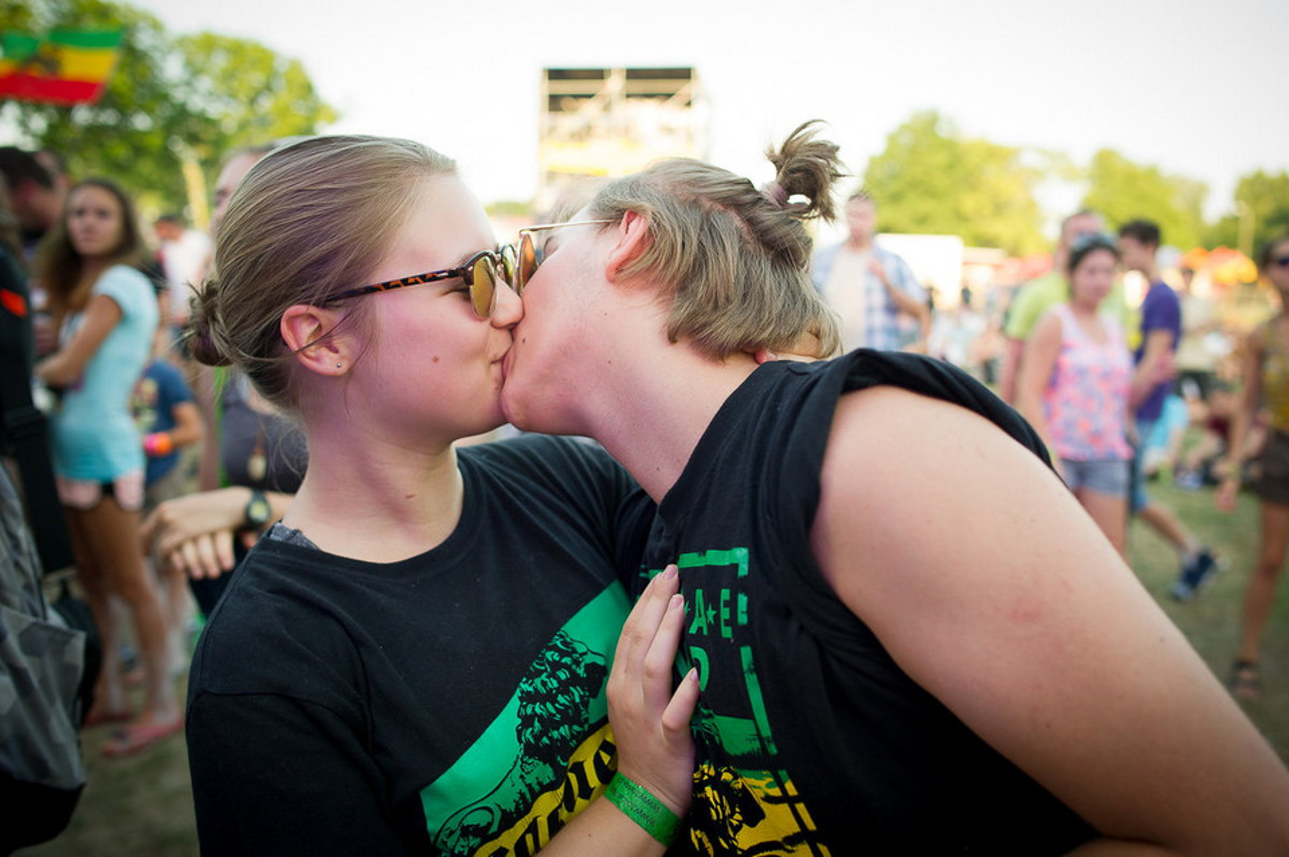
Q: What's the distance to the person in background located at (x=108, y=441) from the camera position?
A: 96.8 inches
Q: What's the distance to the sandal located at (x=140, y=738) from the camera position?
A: 97.2 inches
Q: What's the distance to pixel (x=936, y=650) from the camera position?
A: 35.9 inches
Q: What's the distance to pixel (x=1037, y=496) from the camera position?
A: 35.7 inches
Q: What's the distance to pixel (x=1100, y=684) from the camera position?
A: 34.2 inches
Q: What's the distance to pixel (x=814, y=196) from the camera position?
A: 48.1 inches
